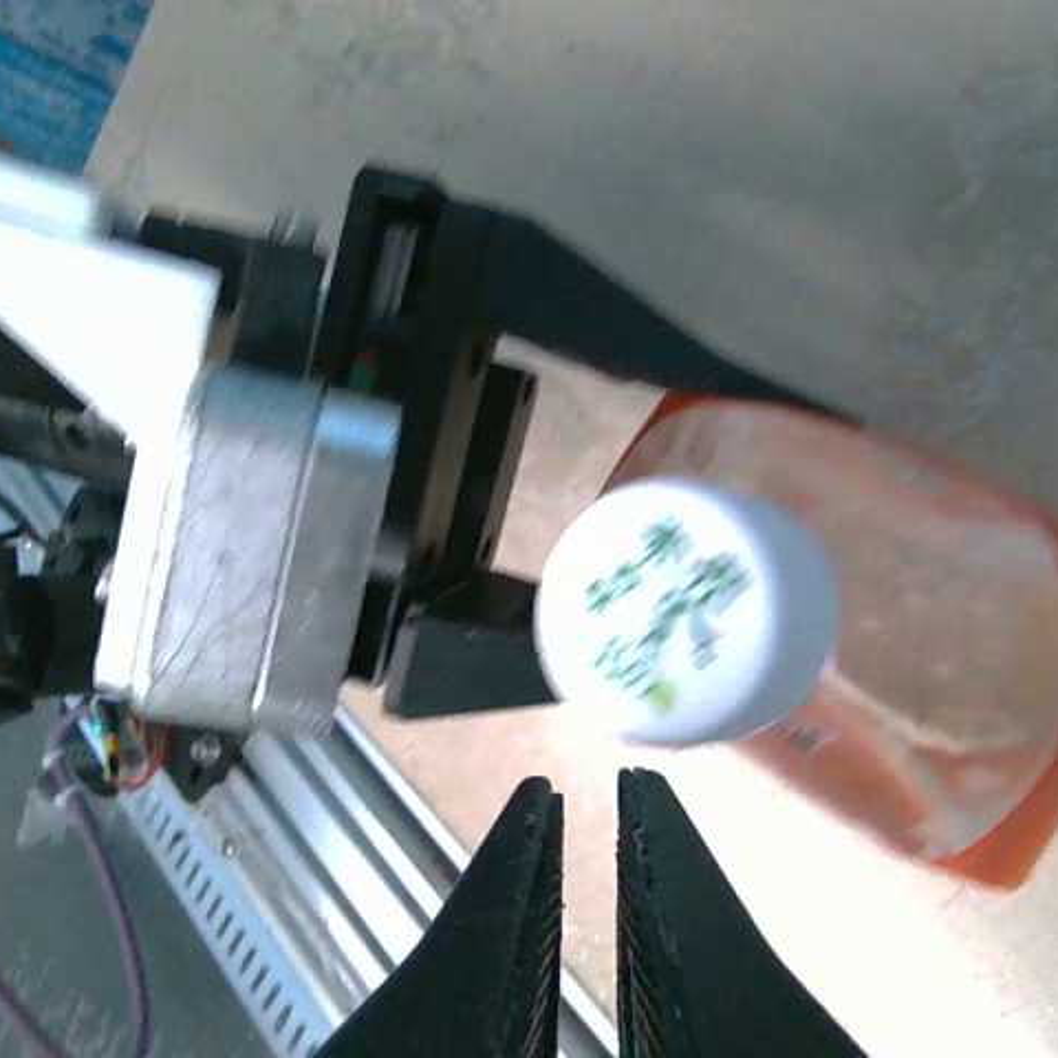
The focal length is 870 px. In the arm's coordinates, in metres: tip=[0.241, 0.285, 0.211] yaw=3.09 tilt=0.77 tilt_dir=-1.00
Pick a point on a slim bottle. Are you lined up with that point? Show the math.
Slim bottle: pixel (785, 585)
Going straight down, the gripper lands at: (752, 754)
Error right in the picture ≈ 0.023 m
Error up in the picture ≈ 0.025 m
Picture right, in the arm's axes = (cos(yaw), sin(yaw)) = (cos(3.09), sin(3.09)) = (-0.999, 0.052)
Picture up, in the arm's axes = (-sin(yaw), cos(yaw)) = (-0.052, -0.999)
Move = error right × picture right + error up × picture up = 0.023 × (-0.999, 0.052) + 0.025 × (-0.052, -0.999) = (-0.024, -0.024) m
Goal = tip + move = (0.241, 0.285) + (-0.024, -0.024) = (0.217, 0.261) m
Length of the move = √((-0.024)² + (-0.024)²) = 0.034 m
Lined up (within 0.02 m)? 0.034 ≥ 0.02, so no
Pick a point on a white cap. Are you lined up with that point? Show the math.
White cap: pixel (688, 596)
Going straight down, the gripper lands at: (752, 754)
Error right in the picture ≈ 0.014 m (as if seen from straight overhead; perspective puts the point's pixel left of the landing spot)
Error up in the picture ≈ 0.024 m
Picture right, in the arm's axes = (cos(yaw), sin(yaw)) = (cos(3.09), sin(3.09)) = (-0.999, 0.052)
Picture up, in the arm's axes = (-sin(yaw), cos(yaw)) = (-0.052, -0.999)
Move = error right × picture right + error up × picture up = 0.014 × (-0.999, 0.052) + 0.024 × (-0.052, -0.999) = (-0.015, -0.023) m
Goal = tip + move = (0.241, 0.285) + (-0.015, -0.023) = (0.226, 0.262) m
Length of the move = √((-0.015)² + (-0.023)²) = 0.027 m
Lined up (within 0.02 m)? 0.027 ≥ 0.02, so no
